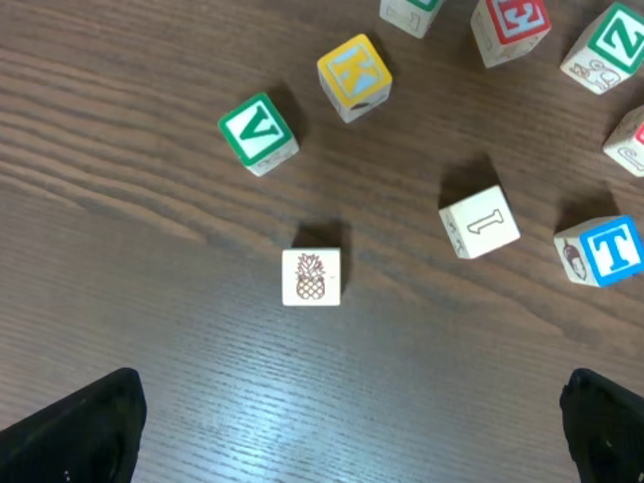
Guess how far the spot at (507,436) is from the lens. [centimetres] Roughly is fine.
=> 25 cm
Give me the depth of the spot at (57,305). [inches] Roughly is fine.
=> 11 in
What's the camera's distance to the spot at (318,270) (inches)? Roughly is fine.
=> 9 in
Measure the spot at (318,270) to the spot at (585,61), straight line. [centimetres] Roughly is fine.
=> 19 cm
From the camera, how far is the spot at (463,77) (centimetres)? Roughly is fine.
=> 26 cm
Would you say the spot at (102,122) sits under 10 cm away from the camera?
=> no
